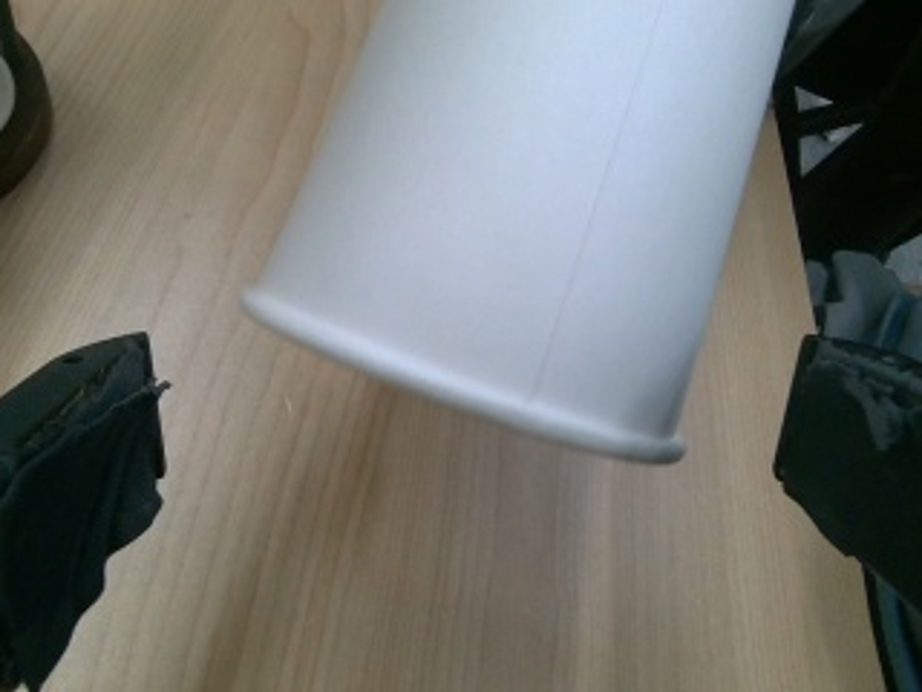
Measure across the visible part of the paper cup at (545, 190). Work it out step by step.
True size ≈ 6.1 cm
Edges: (327, 136), (727, 235)
Apparent size = √((727 - 327)² + (235 - 136)²) = 412 px
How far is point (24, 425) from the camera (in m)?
0.062
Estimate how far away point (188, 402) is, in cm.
18.5
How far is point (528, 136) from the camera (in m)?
0.076
